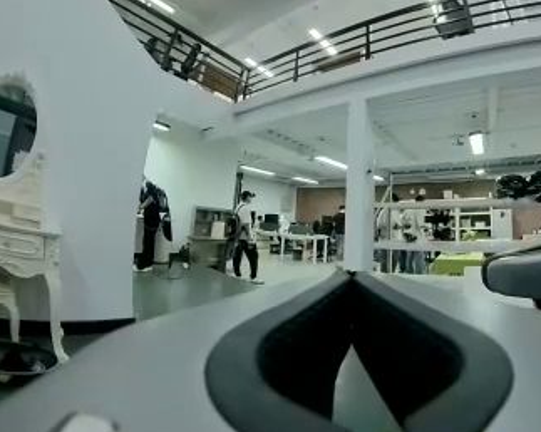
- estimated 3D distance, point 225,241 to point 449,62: 4.68m
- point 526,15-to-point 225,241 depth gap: 3.98m
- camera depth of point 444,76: 1.76m
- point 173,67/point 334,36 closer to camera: point 334,36
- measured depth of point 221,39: 5.03m
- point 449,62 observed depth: 1.70m
